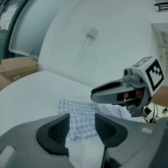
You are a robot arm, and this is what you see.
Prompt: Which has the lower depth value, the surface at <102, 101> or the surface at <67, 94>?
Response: Looks like the surface at <102, 101>.

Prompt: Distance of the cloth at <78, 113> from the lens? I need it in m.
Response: The cloth at <78, 113> sits about 0.23 m away.

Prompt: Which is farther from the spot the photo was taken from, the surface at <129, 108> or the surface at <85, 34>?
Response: The surface at <85, 34> is the more distant one.

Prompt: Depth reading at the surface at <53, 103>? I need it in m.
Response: Approximately 0.22 m.

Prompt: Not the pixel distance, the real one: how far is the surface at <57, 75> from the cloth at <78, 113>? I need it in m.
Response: They're about 0.40 m apart.

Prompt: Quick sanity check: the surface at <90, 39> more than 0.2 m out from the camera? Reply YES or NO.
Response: YES.

